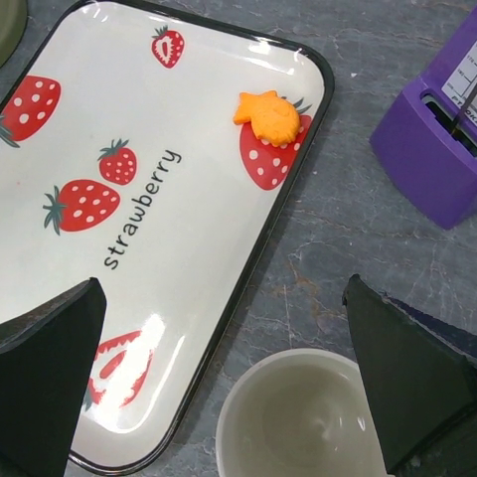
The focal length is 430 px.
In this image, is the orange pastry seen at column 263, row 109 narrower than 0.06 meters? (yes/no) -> yes
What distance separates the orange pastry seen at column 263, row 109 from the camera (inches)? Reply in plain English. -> The orange pastry seen at column 263, row 109 has a depth from the camera of 13.2 inches.
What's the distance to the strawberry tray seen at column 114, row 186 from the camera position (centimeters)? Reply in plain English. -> From the lens, the strawberry tray seen at column 114, row 186 is about 35.0 centimeters away.
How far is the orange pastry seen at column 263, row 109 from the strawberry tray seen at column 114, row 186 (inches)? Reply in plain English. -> Measured in 3D, the distance from the orange pastry seen at column 263, row 109 to the strawberry tray seen at column 114, row 186 is 5.3 inches.
